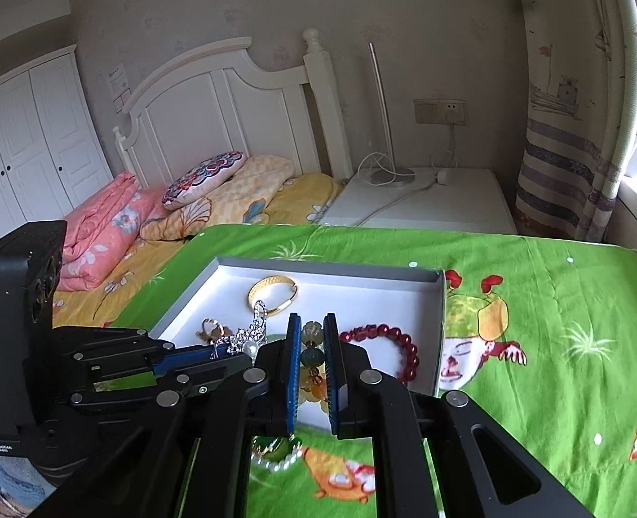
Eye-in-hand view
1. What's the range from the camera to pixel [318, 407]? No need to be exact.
Pixel [318, 407] has a depth from the camera of 200 mm.
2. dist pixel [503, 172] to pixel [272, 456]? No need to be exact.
Pixel [272, 456] lies at a distance from pixel [503, 172] of about 1029 mm.
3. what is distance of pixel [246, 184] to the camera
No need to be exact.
The image puts pixel [246, 184] at a depth of 913 mm.
